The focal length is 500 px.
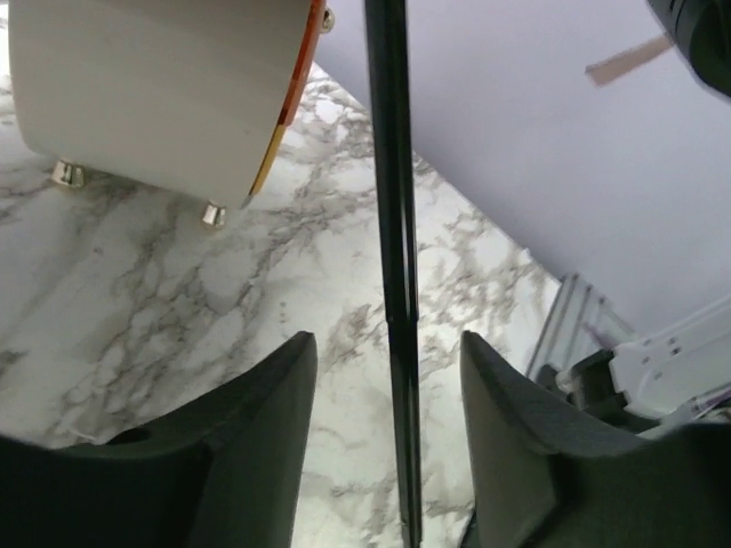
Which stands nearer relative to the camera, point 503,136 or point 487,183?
point 503,136

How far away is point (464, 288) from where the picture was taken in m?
0.65

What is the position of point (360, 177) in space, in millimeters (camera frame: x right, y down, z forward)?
(-5, -129, 669)

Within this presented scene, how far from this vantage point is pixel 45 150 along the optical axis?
408mm

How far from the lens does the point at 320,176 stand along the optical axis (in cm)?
63.4

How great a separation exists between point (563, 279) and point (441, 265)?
249 mm

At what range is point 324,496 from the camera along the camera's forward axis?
0.42 m

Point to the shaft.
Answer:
(393, 228)

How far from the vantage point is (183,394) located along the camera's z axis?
0.41 metres

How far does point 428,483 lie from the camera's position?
46.8cm

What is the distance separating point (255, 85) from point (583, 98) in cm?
46.5

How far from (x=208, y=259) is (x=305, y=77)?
0.21m

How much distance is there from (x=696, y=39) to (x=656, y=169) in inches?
20.84

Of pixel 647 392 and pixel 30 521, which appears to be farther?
pixel 647 392

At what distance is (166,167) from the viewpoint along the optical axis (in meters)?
0.41

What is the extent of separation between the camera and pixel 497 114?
0.70 m

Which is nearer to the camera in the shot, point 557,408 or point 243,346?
point 557,408

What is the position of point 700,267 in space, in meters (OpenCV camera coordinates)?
(0.485, -0.009, 0.670)
